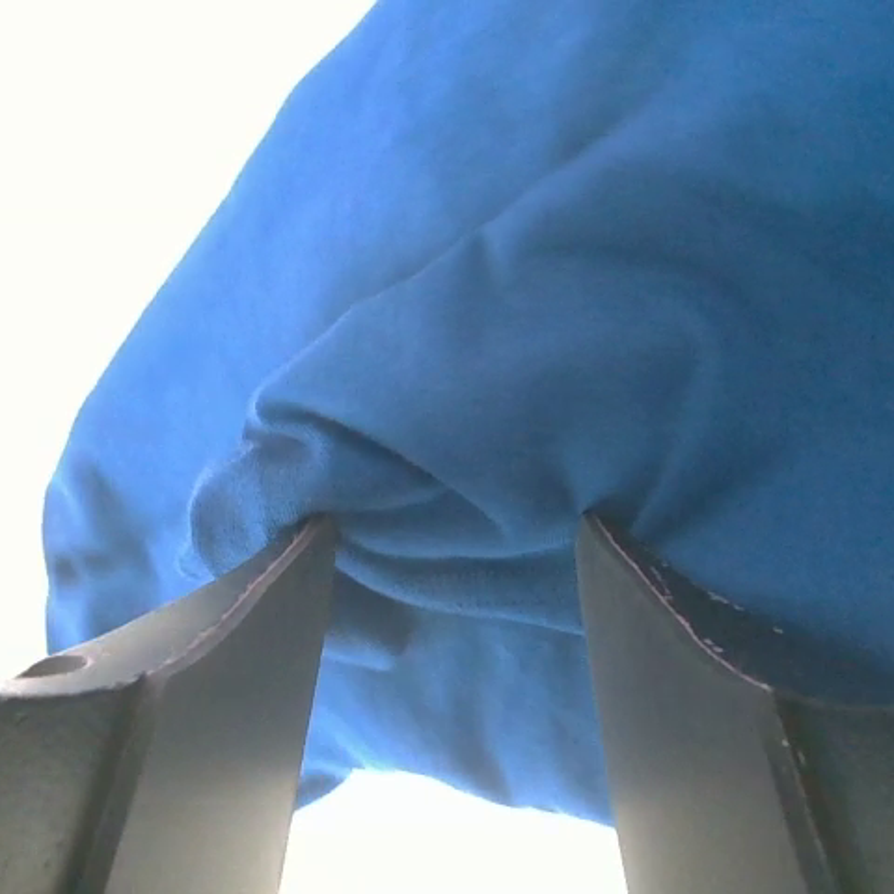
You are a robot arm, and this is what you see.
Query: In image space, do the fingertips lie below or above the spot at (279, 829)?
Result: Above
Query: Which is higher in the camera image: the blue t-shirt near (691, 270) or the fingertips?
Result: The blue t-shirt near (691, 270)
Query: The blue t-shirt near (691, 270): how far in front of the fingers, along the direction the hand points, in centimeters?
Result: 2.2 centimeters
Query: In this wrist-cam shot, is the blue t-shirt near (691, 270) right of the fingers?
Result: Yes
